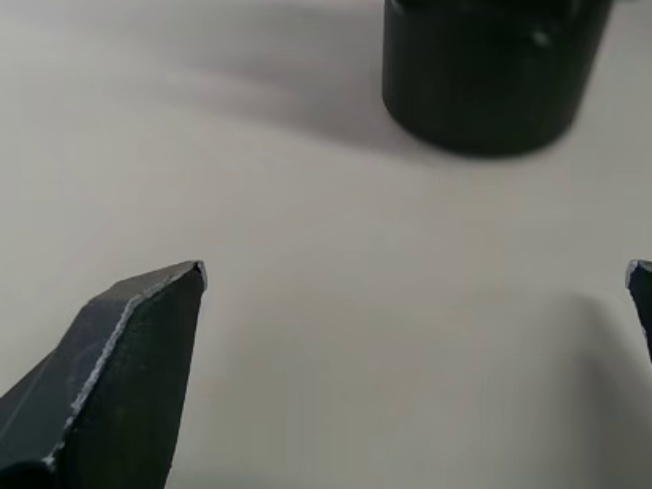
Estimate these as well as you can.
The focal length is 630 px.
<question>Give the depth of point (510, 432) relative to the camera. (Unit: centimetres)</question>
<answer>about 9.3 cm</answer>
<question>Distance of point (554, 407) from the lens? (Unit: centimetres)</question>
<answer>about 9.5 cm</answer>
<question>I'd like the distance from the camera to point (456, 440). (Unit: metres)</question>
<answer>about 0.093 m</answer>
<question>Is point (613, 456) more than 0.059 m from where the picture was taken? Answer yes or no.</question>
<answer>yes</answer>
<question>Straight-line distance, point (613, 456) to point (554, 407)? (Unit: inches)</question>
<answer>about 0.4 in</answer>
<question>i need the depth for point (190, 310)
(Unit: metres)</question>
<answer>about 0.092 m</answer>
